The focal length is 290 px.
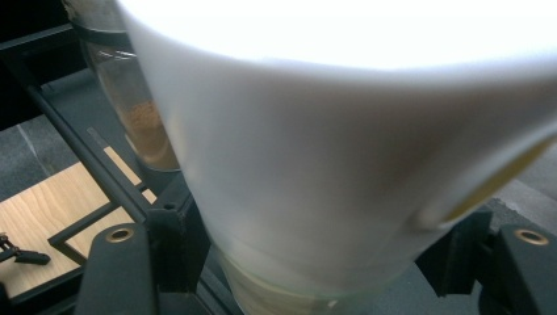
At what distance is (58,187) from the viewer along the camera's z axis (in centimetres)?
51.0

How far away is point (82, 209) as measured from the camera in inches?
19.04

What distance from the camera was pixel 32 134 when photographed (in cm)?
135.6

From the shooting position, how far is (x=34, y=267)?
42.5 centimetres

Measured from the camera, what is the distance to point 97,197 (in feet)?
1.643

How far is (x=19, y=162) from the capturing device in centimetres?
124.0

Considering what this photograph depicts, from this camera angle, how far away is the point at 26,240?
44.3 cm

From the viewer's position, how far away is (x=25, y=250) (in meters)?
0.434
